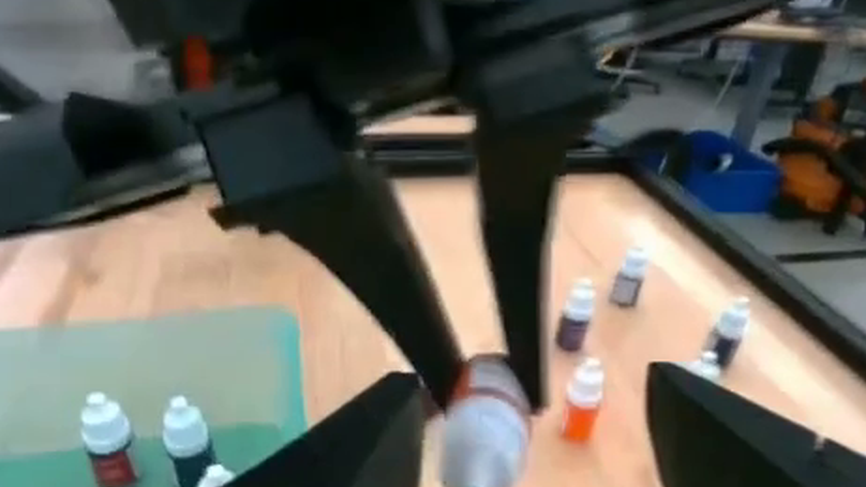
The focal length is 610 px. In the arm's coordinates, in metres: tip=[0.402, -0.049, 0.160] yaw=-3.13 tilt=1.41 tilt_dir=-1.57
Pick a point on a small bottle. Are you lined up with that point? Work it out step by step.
Small bottle: pixel (585, 388)
Going straight down, the gripper lands at: (525, 452)
Gap right in the image: about 0.056 m
Gap up in the image: about 0.156 m
Image right, in the arm's axes = (cos(yaw), sin(yaw)) = (cos(-3.13), sin(-3.13)) = (-1.000, -0.012)
Image up, in the arm's axes = (-sin(yaw), cos(yaw)) = (0.012, -1.000)
Move = gap right * image right + gap up * image up = 0.056 * (-1.000, -0.012) + 0.156 * (0.012, -1.000) = (-0.054, -0.157) m
Target = tip + move = (0.402, -0.049) + (-0.054, -0.157) = (0.348, -0.206) m
Distance to move = sqrt((-0.054)^2 + (-0.157)^2) = 0.166 m
Lined up (within 0.02 m)? 0.166 >= 0.02, so no
